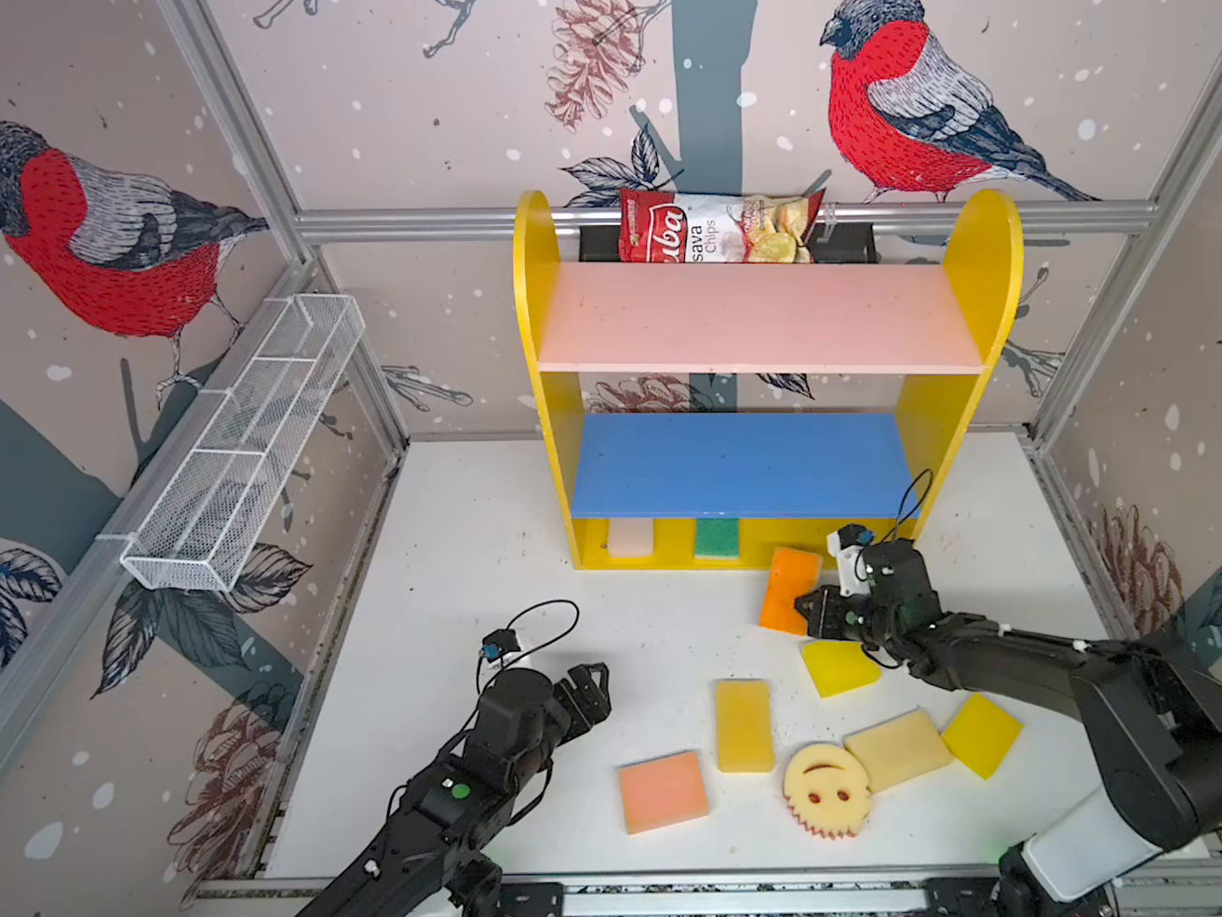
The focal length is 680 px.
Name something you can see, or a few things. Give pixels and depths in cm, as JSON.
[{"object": "salmon pink sponge", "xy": [666, 788], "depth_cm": 83.5}, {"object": "smiley face sponge", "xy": [826, 788], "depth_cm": 81.4}, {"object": "red chips bag", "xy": [654, 223], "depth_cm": 87.8}, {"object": "yellow rectangular sponge", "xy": [745, 709], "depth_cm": 90.5}, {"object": "white wire mesh basket", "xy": [198, 531], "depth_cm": 70.7}]
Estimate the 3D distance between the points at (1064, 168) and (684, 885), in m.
1.035
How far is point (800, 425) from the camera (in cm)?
104.4
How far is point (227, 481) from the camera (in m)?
0.756
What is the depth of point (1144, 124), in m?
0.878
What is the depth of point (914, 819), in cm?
82.3
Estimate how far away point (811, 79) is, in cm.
84.5
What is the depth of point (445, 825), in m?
0.577
